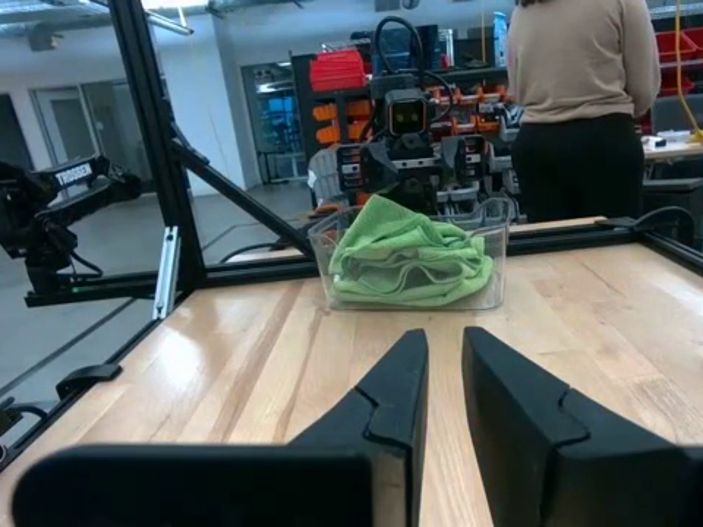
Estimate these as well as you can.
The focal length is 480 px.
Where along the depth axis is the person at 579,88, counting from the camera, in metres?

Estimated at 1.398 m.

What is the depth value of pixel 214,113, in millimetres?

5681 mm, roughly.

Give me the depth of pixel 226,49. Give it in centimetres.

Somewhere near 555.4 cm.

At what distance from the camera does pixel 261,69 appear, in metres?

5.594 m.

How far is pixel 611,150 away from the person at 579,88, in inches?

My estimate is 8.4 in.

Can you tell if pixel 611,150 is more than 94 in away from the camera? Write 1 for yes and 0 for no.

0

